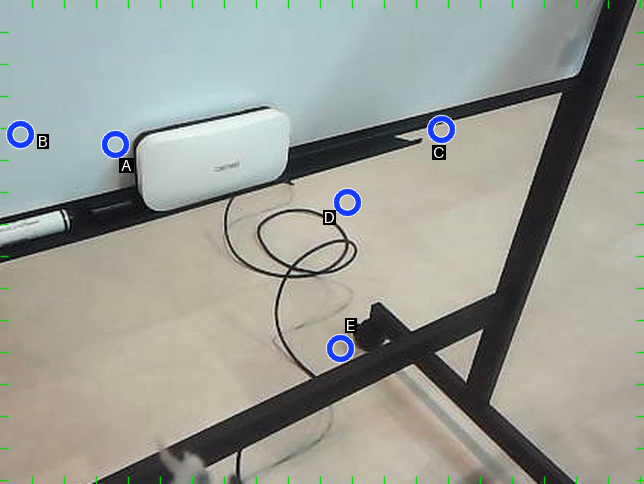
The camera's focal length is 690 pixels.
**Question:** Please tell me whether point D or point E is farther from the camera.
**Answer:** Point D.

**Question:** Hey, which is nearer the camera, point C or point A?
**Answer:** Point A.

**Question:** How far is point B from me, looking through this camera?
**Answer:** Roughly 45 cm.

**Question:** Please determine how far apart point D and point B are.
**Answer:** Roughly 138 cm.

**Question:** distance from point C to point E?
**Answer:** Roughly 105 cm.

